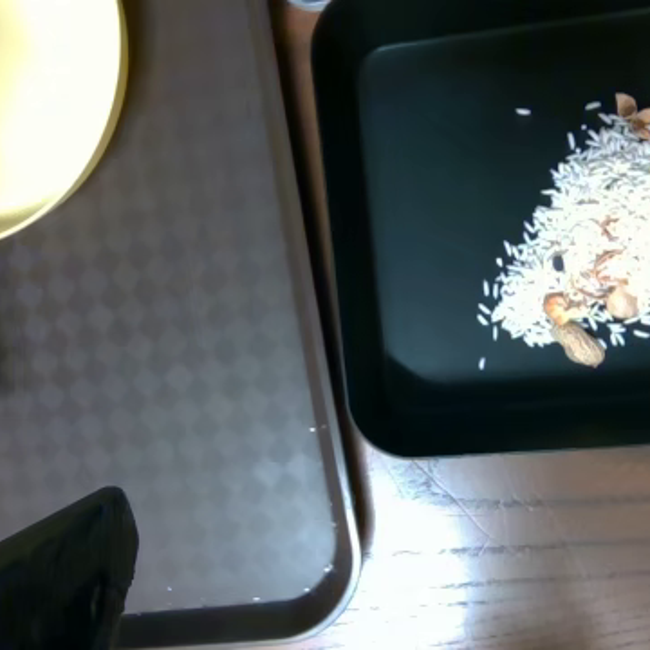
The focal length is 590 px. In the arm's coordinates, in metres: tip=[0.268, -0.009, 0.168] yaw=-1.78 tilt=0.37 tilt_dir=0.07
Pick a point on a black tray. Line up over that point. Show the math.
Black tray: pixel (430, 65)
Where the gripper would land: (455, 371)
Error right in the image: about -0.012 m
Error up in the image: about 0.137 m
Image right, in the arm's axes = (cos(yaw), sin(yaw)) = (cos(-1.78), sin(-1.78)) = (-0.208, -0.978)
Image up, in the arm's axes = (-sin(yaw), cos(yaw)) = (0.978, -0.208)
Move = error right * image right + error up * image up = -0.012 * (-0.208, -0.978) + 0.137 * (0.978, -0.208) = (0.136, -0.017) m
Goal = tip + move = (0.268, -0.009) + (0.136, -0.017) = (0.404, -0.026) m
Length of the move = sqrt(0.136^2 + (-0.017)^2) = 0.137 m
Already lined up (within 0.02 m)? 0.137 >= 0.02, so no
